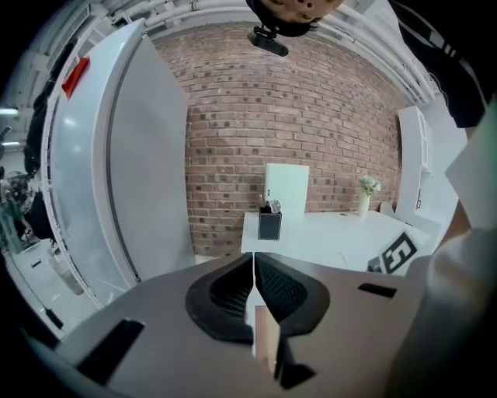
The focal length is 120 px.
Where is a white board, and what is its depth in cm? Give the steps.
Position in the image: (285, 186)
Endpoints: (284, 220), (287, 164)
Size in the image = √((287 − 284)² + (220 − 164)²) = 56 px
Real size ≈ 30.1 cm
Distance from the camera = focal length × real size ÷ size in the image = 120 × 30.1 ÷ 56 = 64.5 cm
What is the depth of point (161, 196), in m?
0.431
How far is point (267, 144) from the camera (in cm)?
66.9
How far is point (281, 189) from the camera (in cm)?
59.5
